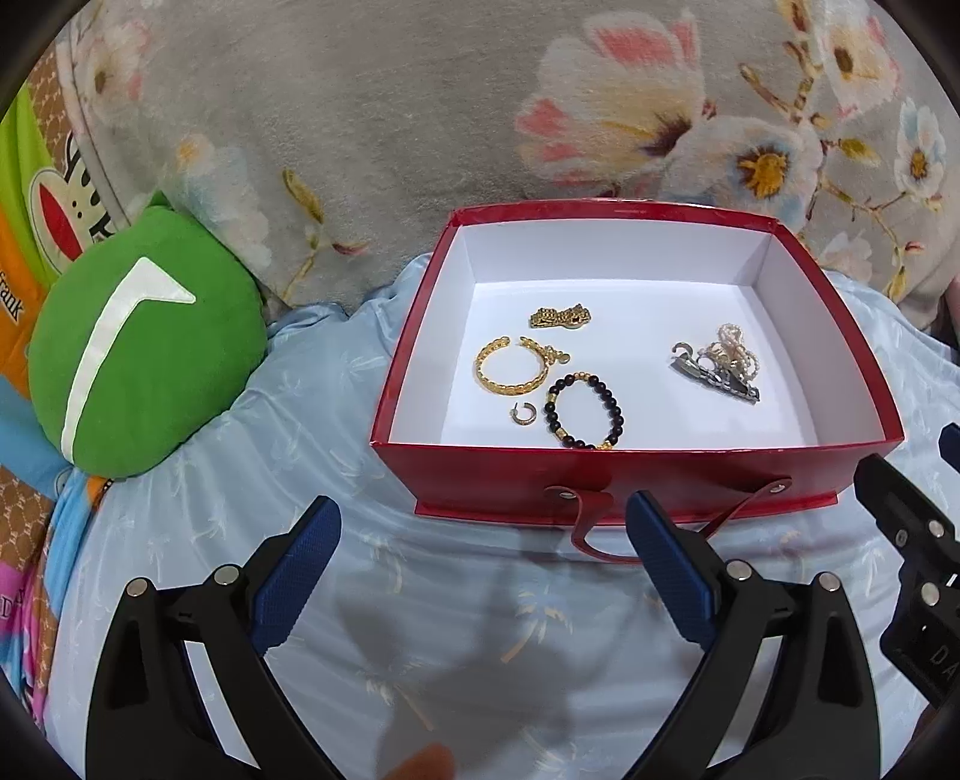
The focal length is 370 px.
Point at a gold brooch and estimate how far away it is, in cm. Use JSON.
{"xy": [560, 315], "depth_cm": 32.2}
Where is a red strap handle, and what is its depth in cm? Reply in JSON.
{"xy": [579, 533], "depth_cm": 16.7}
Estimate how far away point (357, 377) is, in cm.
31.1
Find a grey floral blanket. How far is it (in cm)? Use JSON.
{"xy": [480, 107], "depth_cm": 24.9}
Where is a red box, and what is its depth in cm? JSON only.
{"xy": [629, 479], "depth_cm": 16.6}
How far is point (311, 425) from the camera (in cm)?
29.7
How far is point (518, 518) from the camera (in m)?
0.222
